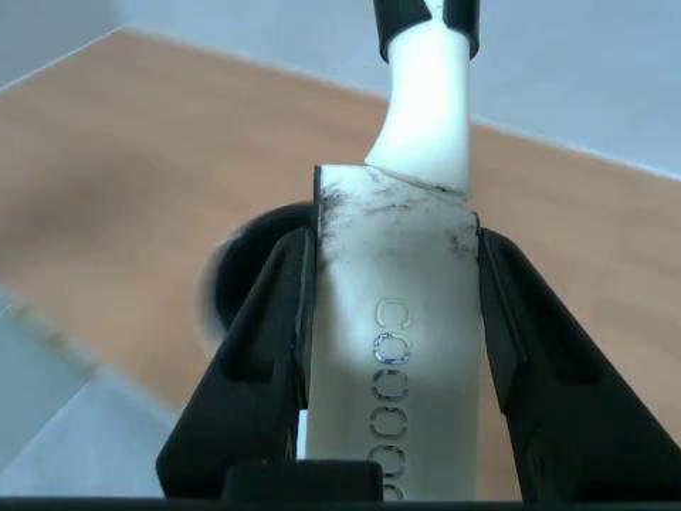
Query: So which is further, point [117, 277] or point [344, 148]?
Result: I'd go with point [344, 148].
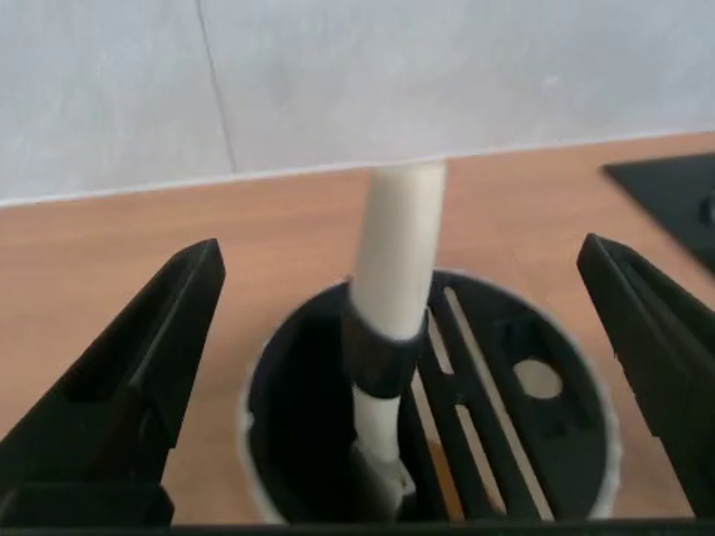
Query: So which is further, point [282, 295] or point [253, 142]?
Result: I'd go with point [253, 142].
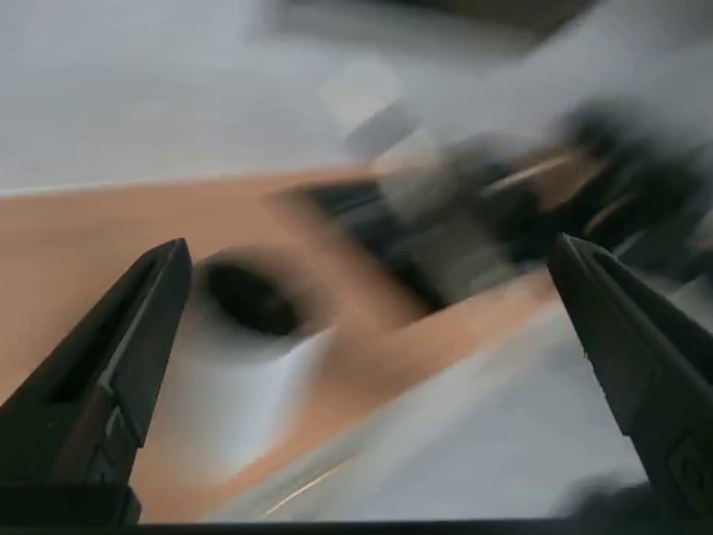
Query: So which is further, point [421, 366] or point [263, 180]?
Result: I'd go with point [263, 180].
